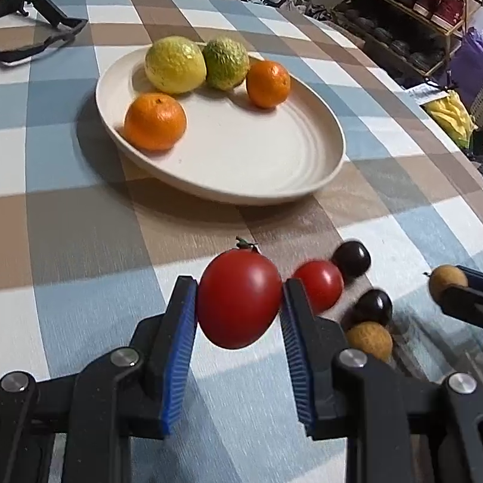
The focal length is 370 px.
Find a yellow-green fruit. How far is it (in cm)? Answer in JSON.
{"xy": [226, 59], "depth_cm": 29.8}
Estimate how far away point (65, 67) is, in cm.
29.7
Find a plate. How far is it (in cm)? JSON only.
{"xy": [237, 153], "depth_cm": 27.5}
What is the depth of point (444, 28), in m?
1.28
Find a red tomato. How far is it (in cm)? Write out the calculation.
Position in the image: (240, 288)
Edges: (238, 248), (238, 348)
Apparent span = 348 - 248 = 100 px
Actual span ~ 3.3 cm
Depth = focal length * actual span / apparent span = 370 * 3.3 / 100 = 12.2 cm
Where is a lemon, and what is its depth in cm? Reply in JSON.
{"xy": [174, 59], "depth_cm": 27.3}
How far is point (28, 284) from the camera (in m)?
0.16
